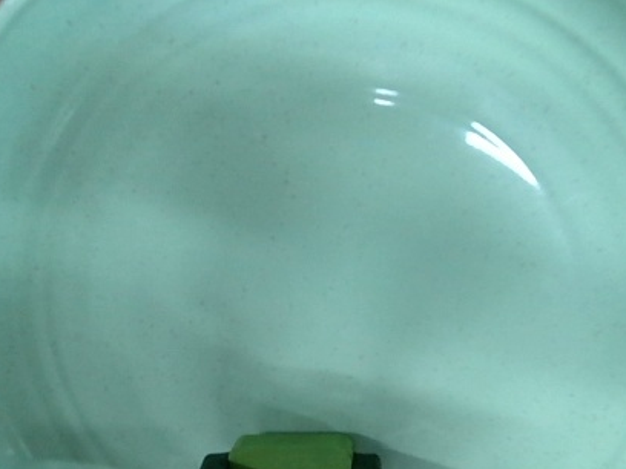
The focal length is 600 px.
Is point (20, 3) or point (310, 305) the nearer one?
point (20, 3)

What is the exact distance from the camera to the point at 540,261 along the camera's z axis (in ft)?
0.443

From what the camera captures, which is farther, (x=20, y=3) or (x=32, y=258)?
(x=32, y=258)

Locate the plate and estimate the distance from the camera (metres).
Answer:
[358, 207], 0.138 metres

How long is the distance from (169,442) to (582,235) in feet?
0.384

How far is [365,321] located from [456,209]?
3.5 cm

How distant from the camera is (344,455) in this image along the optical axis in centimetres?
14.5

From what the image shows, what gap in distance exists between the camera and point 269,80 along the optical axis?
0.134 meters

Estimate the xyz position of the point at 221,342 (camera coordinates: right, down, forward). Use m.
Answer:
(-0.023, 0.028, 0.150)

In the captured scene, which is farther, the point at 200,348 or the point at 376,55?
the point at 200,348

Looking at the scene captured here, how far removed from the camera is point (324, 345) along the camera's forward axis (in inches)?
5.79

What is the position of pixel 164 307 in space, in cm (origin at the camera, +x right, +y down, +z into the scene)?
(-3.7, 1.8, 15.0)

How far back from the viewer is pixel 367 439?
151 millimetres

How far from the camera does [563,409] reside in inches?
5.58

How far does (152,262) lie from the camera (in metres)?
0.147

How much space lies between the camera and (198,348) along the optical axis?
0.151m

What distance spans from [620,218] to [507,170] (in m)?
0.027

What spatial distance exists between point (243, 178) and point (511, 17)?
0.221ft
